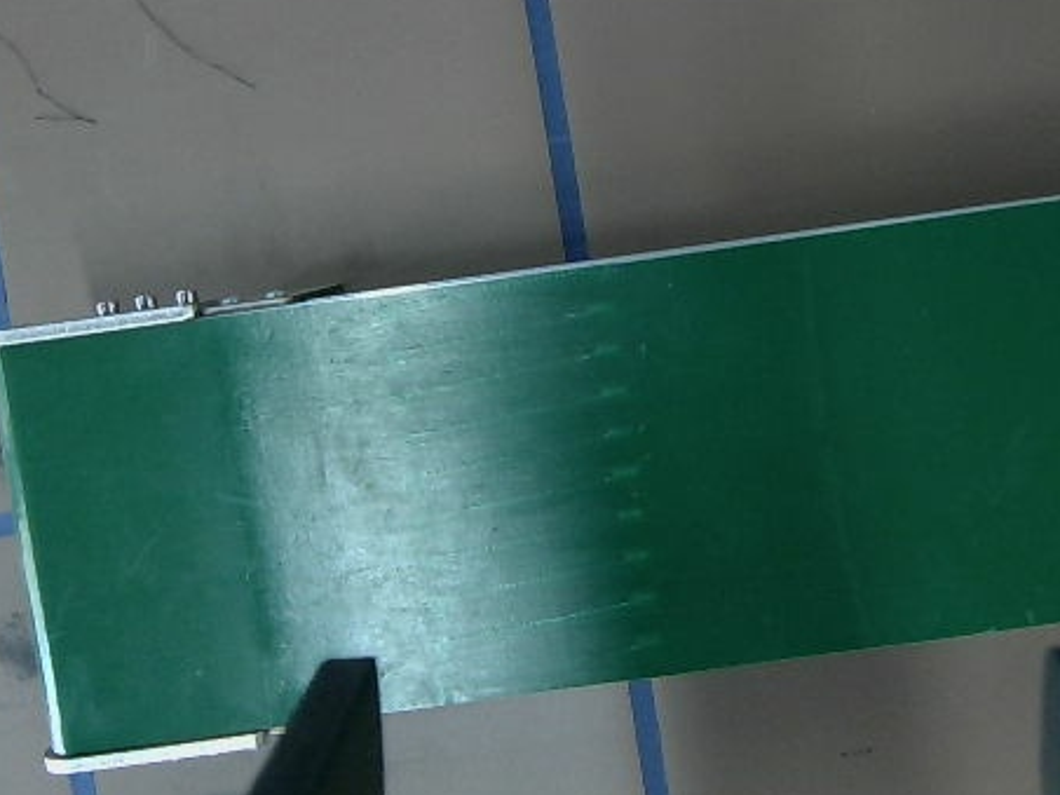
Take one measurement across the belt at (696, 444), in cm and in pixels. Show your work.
Real span ≈ 14.9 cm
Edge pixels: (672, 254), (726, 666)
Apparent span = sqrt((726 - 672)^2 + (666 - 254)^2) = 416 px
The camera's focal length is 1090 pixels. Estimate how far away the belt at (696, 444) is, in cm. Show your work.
Depth = focal length * real span / apparent span = 1090 * 14.9 / 416 = 39.0 cm
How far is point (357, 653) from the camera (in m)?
0.391
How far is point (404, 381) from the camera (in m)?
0.388
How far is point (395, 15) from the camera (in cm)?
44.7
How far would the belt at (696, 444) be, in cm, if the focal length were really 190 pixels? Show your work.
Depth = focal length * real span / apparent span = 190 * 14.9 / 416 = 6.8 cm
